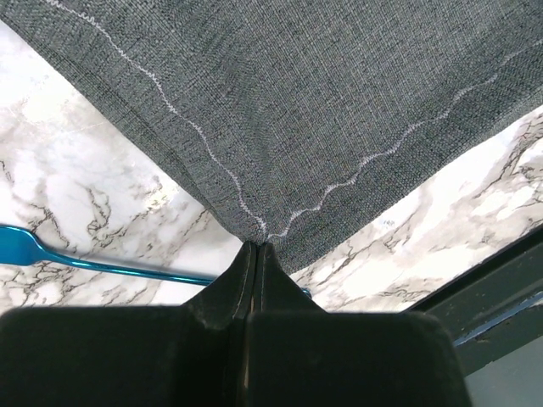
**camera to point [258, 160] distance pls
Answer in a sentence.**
It's 13.2 centimetres away.

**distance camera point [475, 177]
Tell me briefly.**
Roughly 19.7 centimetres.

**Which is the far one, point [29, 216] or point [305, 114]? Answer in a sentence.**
Point [29, 216] is more distant.

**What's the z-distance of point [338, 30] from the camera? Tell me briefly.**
11.7 centimetres, roughly.

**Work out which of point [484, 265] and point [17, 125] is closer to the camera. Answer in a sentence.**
Point [17, 125] is in front.

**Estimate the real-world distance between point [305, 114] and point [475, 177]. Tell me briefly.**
Estimated: 13.1 centimetres.

